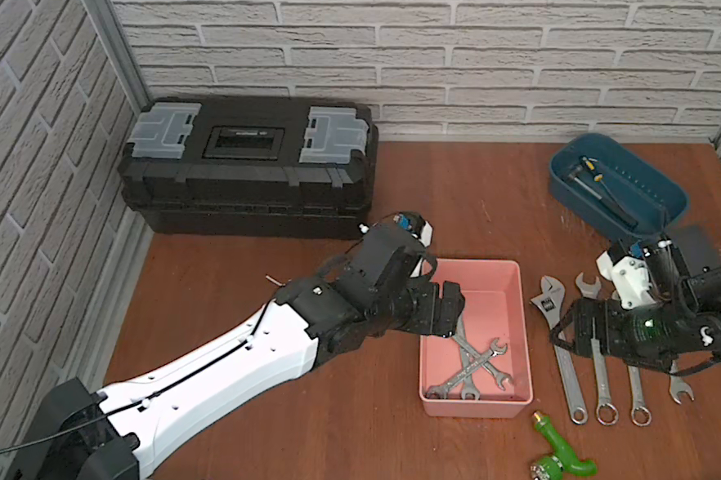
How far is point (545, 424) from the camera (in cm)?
84.6
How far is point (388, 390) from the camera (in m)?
0.89
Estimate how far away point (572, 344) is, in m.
0.68
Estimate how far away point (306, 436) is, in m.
0.85
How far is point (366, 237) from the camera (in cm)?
62.0
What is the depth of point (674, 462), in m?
0.84
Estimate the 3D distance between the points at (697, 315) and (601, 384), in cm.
38.1
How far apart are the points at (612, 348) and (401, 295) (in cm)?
24.2
